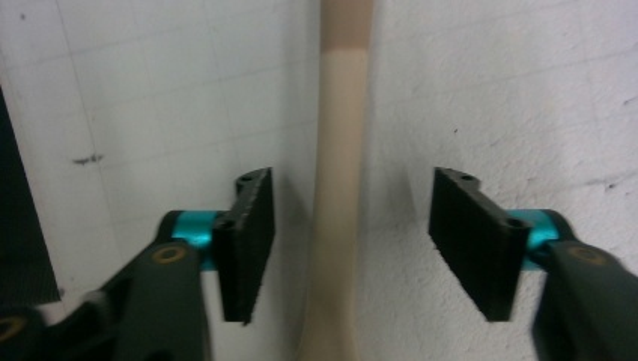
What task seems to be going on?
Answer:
The gripper seems to be lining up to grasp the object between its fingers.
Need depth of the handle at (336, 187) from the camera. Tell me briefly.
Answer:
The depth is 9.3 centimetres.
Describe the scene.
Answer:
A long tan object with a browner section at the top lies on a whitish surface marked with faint grid lines. Two black gripper fingers with teal parts are open on either side of it. A dark strip is visible at the left edge.
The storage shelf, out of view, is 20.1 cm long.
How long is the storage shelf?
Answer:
20.1 cm
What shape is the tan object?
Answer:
Long and thin, like a rod
